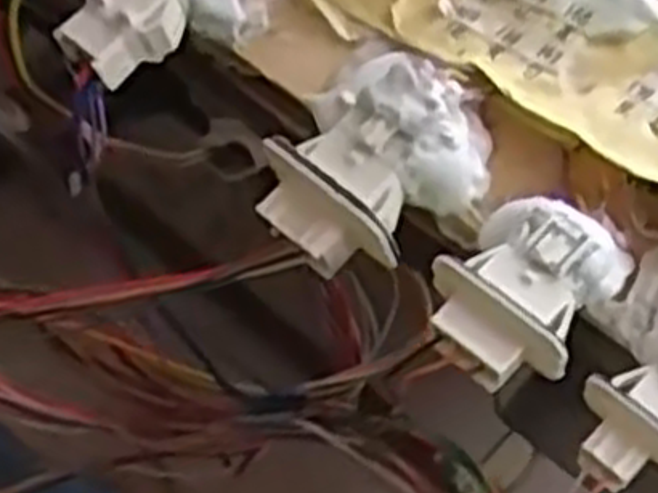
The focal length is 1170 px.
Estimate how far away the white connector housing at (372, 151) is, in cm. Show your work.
Edges: (283, 238), (458, 82)
Actual size ≈ 6.3 cm
Size in pixels = sqrt((458 - 283)^2 + (238 - 82)^2) = 234 px
Distance from the camera = focal length * actual size / size in pixels = 1170 * 6.3 / 234 = 31.5 cm
